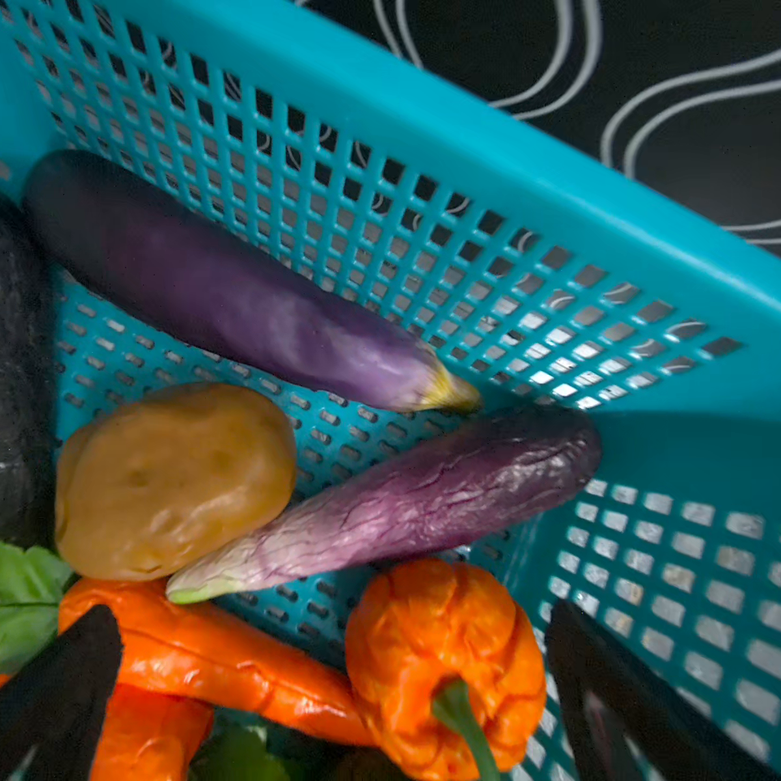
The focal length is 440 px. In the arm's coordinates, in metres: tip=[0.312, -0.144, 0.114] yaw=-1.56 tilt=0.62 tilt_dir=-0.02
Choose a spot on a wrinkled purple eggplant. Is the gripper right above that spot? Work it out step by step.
Wrinkled purple eggplant: pixel (407, 500)
Going straight down, the gripper lands at: (326, 554)
Gap right in the image ≈ 0.030 m
Gap up in the image ≈ 0.020 m
Image right, in the arm's axes = (cos(yaw), sin(yaw)) = (cos(-1.56), sin(-1.56)) = (0.011, -1.000)
Image up, in the arm's axes = (-sin(yaw), cos(yaw)) = (1.000, 0.011)
Move = gap right × image right + gap up × image up = 0.030 × (0.011, -1.000) + 0.020 × (1.000, 0.011) = (0.020, -0.030) m
Target = tip + move = (0.312, -0.144) + (0.020, -0.030) = (0.332, -0.174) m
Length of the move = √(0.020² + (-0.030)²) = 0.036 m
Lined up (within 0.02 m)? 0.036 ≥ 0.02, so no
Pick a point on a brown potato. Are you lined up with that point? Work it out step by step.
Brown potato: pixel (174, 480)
Going straight down, the gripper lands at: (326, 554)
Gap right in the image ≈ -0.050 m
Gap up in the image ≈ 0.028 m
Image right, in the arm's axes = (cos(yaw), sin(yaw)) = (cos(-1.56), sin(-1.56)) = (0.011, -1.000)
Image up, in the arm's axes = (-sin(yaw), cos(yaw)) = (1.000, 0.011)
Move = gap right × image right + gap up × image up = -0.050 × (0.011, -1.000) + 0.028 × (1.000, 0.011) = (0.027, 0.050) m
Target = tip + move = (0.312, -0.144) + (0.027, 0.050) = (0.339, -0.094) m
Length of the move = √(0.027² + 0.050²) = 0.057 m
Lined up (within 0.02 m)? 0.057 ≥ 0.02, so no
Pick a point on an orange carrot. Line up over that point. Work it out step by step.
Orange carrot: pixel (218, 653)
Going straight down, the gripper lands at: (326, 554)
Gap right in the image ≈ -0.040 m
Gap up in the image ≈ -0.034 m
Image right, in the arm's axes = (cos(yaw), sin(yaw)) = (cos(-1.56), sin(-1.56)) = (0.011, -1.000)
Image up, in the arm's axes = (-sin(yaw), cos(yaw)) = (1.000, 0.011)
Move = gap right × image right + gap up × image up = -0.040 × (0.011, -1.000) + (-0.034) × (1.000, 0.011) = (-0.034, 0.040) m
Target = tip + move = (0.312, -0.144) + (-0.034, 0.040) = (0.278, -0.104) m
Length of the move = √((-0.034)² + 0.040²) = 0.052 m
Lined up to begin with (within 0.02 m)? 0.052 ≥ 0.02, so no
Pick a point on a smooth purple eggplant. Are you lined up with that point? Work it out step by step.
Smooth purple eggplant: pixel (218, 284)
Going straight down, the gripper lands at: (326, 554)
Gap right in the image ≈ -0.041 m
Gap up in the image ≈ 0.094 m
Image right, in the arm's axes = (cos(yaw), sin(yaw)) = (cos(-1.56), sin(-1.56)) = (0.011, -1.000)
Image up, in the arm's axes = (-sin(yaw), cos(yaw)) = (1.000, 0.011)
Move = gap right × image right + gap up × image up = -0.041 × (0.011, -1.000) + 0.094 × (1.000, 0.011) = (0.094, 0.042) m
Target = tip + move = (0.312, -0.144) + (0.094, 0.042) = (0.406, -0.102) m
Length of the move = √(0.094² + 0.042²) = 0.103 m
Lined up (within 0.02 m)? 0.103 ≥ 0.02, so no
